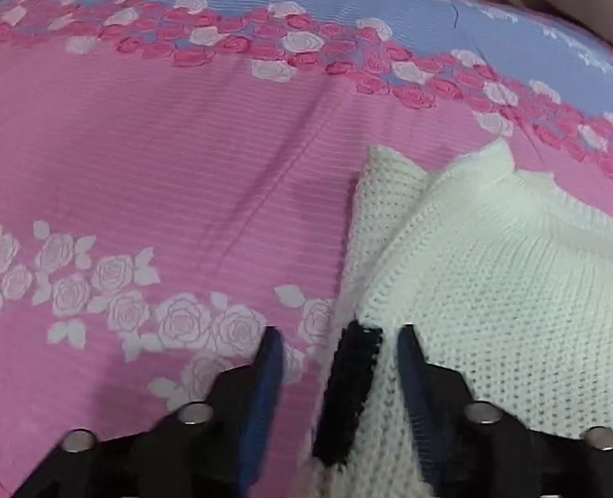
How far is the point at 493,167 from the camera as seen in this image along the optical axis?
21.5 centimetres

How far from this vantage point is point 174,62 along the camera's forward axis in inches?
12.05

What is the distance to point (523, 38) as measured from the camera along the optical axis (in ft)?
1.31

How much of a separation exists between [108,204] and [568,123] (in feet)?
1.32

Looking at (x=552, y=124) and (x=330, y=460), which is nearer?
(x=330, y=460)

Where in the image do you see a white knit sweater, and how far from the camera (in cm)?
[572,350], 15.3 cm

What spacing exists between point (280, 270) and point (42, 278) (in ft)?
0.42

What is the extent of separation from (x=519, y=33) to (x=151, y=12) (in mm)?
432

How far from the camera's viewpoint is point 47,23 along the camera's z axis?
1.148 ft

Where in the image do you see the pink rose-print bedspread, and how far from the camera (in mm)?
(88, 171), 226 mm

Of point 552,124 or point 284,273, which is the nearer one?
point 284,273

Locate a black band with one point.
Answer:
(348, 390)

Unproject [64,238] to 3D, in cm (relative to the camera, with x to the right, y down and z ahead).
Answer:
(-13.3, -0.5, 19.6)

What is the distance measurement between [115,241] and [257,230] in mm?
78

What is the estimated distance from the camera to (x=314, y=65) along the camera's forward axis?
0.32 meters

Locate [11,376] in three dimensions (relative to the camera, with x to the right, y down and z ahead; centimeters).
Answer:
(-14.2, 6.2, 15.0)

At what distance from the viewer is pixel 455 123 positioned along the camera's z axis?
0.30 metres

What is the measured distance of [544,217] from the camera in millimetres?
218

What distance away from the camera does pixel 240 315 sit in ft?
0.61

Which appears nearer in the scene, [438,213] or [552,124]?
[438,213]
